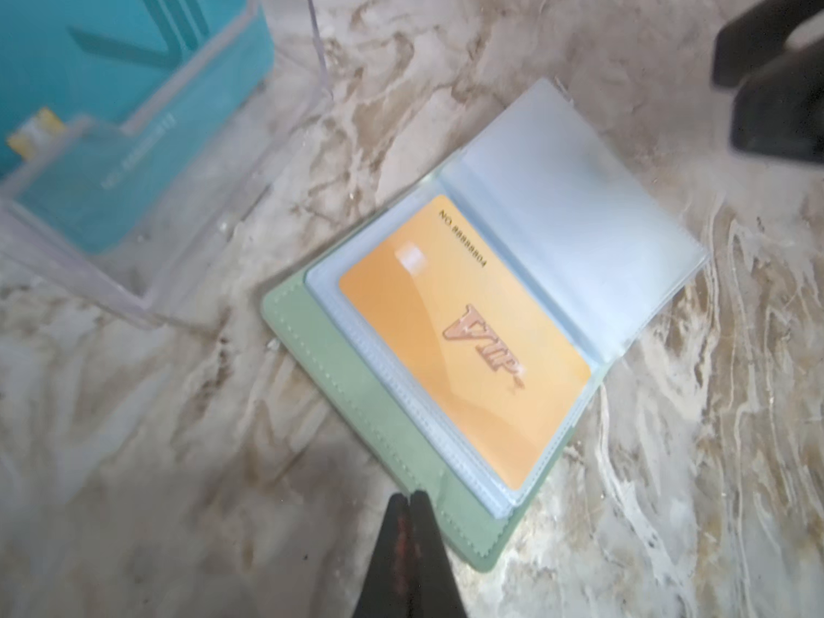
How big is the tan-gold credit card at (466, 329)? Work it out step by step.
True size ≈ 8.6 cm
Edges: (388, 237), (555, 433)
Size in the image = √((555 − 388)² + (433 − 237)²) = 257 px
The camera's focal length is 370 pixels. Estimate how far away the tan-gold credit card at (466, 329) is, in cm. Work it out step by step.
Depth = focal length × true size ÷ size in the image = 370 × 8.6 ÷ 257 = 12.4 cm
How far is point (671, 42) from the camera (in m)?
0.247
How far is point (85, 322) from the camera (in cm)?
10.1
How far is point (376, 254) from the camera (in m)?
0.126
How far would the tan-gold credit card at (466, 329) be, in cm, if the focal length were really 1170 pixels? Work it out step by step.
Depth = focal length × true size ÷ size in the image = 1170 × 8.6 ÷ 257 = 39.2 cm
